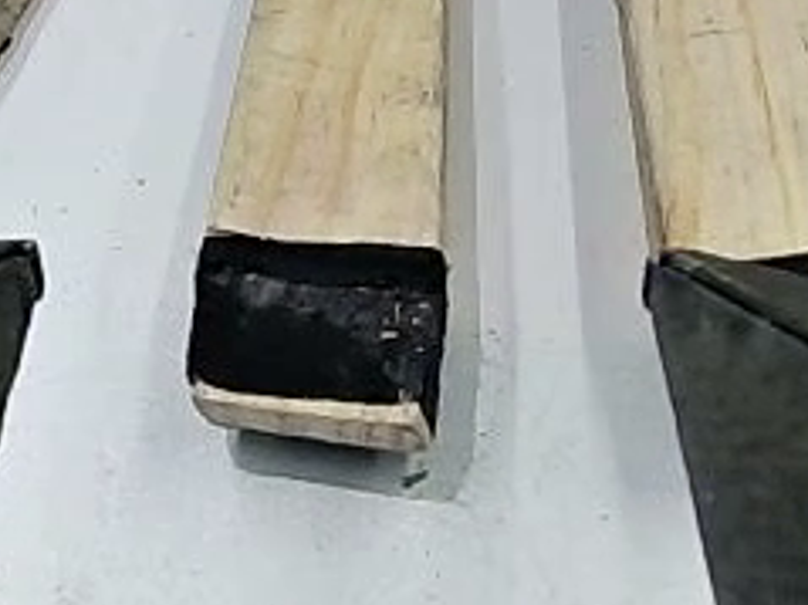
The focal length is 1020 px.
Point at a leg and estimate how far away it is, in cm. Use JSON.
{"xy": [339, 8], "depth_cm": 18.2}
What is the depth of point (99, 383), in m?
0.157
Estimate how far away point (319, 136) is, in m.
0.160
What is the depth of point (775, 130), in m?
0.153
